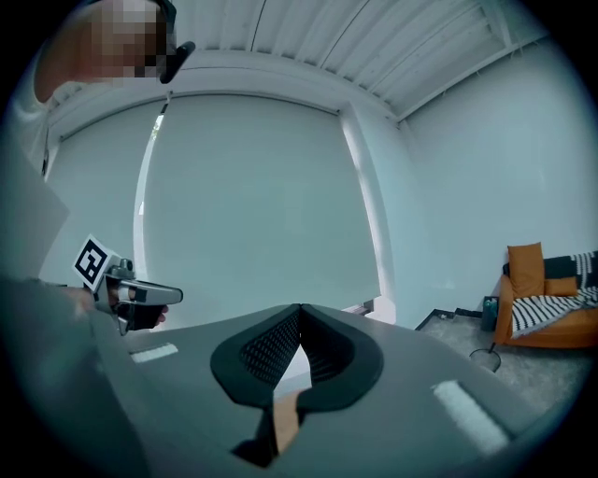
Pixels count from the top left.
depth from camera for the spot at (194, 197)
Answer in cm. Round it. 75
What's the depth of the spot at (399, 131) in this frame? Answer in cm. Round it. 151
Is the spot at (388, 230) less than 200 centimetres from the camera? Answer yes or no. yes
Could you check which is nearer to the camera, the spot at (277, 252) or the spot at (330, 167)? spot at (277, 252)
